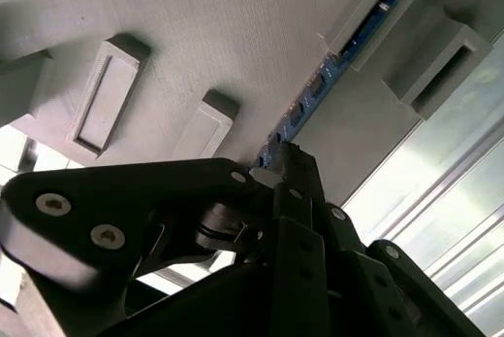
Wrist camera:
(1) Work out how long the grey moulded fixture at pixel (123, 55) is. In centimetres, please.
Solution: It's 5.9 centimeters long.
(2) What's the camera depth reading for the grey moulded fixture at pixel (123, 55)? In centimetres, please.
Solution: Approximately 16.3 centimeters.
